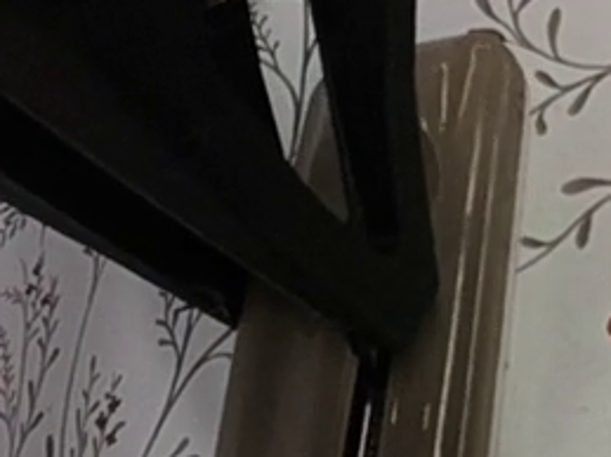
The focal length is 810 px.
What's the camera's distance to the point at x=24, y=229?
A. 4.0 in B. 6.2 in C. 9.7 in D. 2.6 in
Answer: C. 9.7 in
Measure how far the point at x=24, y=229 and the point at x=15, y=24 are from each other.
A. 15.8 in B. 7.4 in
Answer: B. 7.4 in
Does the gap between the lens and the point at x=15, y=24 exceed 5 in?
A. No B. Yes
Answer: A. No
Which is at less depth: the point at x=53, y=255 or the point at x=425, y=371?
A. the point at x=53, y=255 B. the point at x=425, y=371
Answer: B. the point at x=425, y=371
Find the depth of the point at x=449, y=286.
A. 3.2 in B. 5.2 in
Answer: B. 5.2 in
What depth does the camera see the point at x=333, y=57 at?
A. 2.7 in B. 4.5 in
Answer: B. 4.5 in
What is the depth value of the point at x=175, y=432?
A. 29.3 in B. 7.0 in C. 3.4 in D. 14.3 in
Answer: B. 7.0 in
